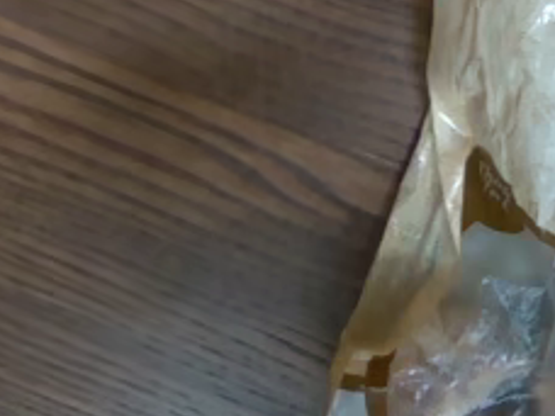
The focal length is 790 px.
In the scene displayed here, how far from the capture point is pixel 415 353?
0.616 ft

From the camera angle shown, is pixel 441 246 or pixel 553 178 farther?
pixel 441 246

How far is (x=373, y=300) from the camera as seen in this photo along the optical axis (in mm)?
203

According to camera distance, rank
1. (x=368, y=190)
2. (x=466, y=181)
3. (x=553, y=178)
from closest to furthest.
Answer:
(x=553, y=178)
(x=466, y=181)
(x=368, y=190)

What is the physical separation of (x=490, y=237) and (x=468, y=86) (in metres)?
0.04

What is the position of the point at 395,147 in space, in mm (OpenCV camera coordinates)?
(31, -16, 206)

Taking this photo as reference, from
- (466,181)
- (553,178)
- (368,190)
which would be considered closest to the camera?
(553,178)

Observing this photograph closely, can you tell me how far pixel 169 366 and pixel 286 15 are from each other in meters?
0.10

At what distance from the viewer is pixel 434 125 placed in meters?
0.19

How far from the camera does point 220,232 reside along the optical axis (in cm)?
21.9

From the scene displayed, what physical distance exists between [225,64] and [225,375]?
0.288 ft

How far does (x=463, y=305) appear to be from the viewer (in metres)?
0.19

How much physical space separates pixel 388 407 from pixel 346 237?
0.156 ft

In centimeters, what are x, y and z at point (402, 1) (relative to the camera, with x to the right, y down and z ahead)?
(3.2, -5.2, 19.7)

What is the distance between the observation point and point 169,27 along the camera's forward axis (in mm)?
209

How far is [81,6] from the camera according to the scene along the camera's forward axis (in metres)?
0.21

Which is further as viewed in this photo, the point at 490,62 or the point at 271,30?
the point at 271,30

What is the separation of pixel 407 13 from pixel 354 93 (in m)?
0.02

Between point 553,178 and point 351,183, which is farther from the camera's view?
point 351,183

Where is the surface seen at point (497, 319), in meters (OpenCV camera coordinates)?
(0.052, 0.026, 0.183)

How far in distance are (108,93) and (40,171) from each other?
3.0 centimetres

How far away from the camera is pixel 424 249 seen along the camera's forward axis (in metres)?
0.20

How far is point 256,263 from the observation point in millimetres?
220
